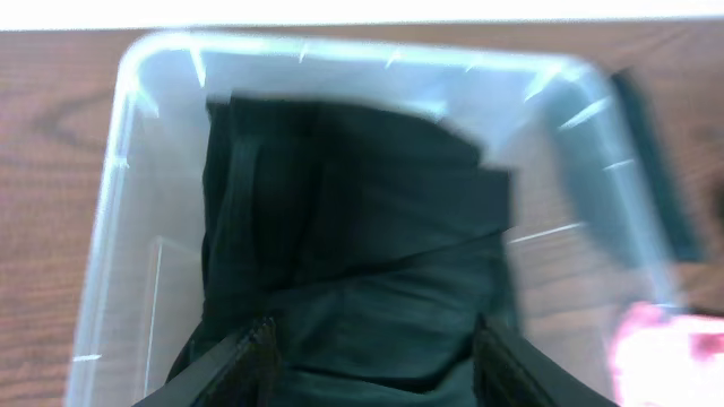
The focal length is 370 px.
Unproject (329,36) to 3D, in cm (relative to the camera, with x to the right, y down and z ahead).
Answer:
(-3.5, -16.6, 36.4)

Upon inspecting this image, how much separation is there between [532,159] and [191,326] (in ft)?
1.086

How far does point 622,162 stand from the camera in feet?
1.163

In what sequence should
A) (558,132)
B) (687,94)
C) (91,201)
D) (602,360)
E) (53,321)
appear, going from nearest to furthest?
1. (53,321)
2. (91,201)
3. (602,360)
4. (558,132)
5. (687,94)

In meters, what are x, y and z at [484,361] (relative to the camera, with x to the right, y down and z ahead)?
(0.027, 0.035, 0.081)

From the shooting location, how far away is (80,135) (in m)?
0.287

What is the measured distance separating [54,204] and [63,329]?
0.300 feet

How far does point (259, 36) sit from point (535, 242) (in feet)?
1.051

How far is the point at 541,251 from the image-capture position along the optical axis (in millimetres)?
328

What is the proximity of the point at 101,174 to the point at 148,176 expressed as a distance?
0.112 ft

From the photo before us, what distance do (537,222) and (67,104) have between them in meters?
0.414

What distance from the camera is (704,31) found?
1.561 feet

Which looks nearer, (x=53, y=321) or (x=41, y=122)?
(x=53, y=321)

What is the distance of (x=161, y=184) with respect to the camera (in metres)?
0.286

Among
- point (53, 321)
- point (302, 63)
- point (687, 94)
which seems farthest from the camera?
point (687, 94)

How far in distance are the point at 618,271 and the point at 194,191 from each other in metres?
0.378

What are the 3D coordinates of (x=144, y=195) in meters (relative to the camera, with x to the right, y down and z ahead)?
(-0.170, -0.007, 0.281)

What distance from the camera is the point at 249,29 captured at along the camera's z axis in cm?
34.9

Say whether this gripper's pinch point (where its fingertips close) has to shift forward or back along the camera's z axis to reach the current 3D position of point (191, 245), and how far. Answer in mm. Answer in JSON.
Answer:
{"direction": "forward", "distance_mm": 180}

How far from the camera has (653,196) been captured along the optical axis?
34.6 cm

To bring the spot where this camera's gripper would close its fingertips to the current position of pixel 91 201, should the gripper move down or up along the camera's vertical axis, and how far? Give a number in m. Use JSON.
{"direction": "up", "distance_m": 0.035}

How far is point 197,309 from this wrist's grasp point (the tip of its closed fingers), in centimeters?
21.0

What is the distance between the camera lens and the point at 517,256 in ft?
1.060

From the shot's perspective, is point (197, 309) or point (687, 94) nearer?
point (197, 309)

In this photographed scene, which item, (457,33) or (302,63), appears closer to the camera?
(302,63)

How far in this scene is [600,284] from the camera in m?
0.328

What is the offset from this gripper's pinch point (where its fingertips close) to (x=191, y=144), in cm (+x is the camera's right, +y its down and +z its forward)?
(-14.0, -8.2, 20.2)
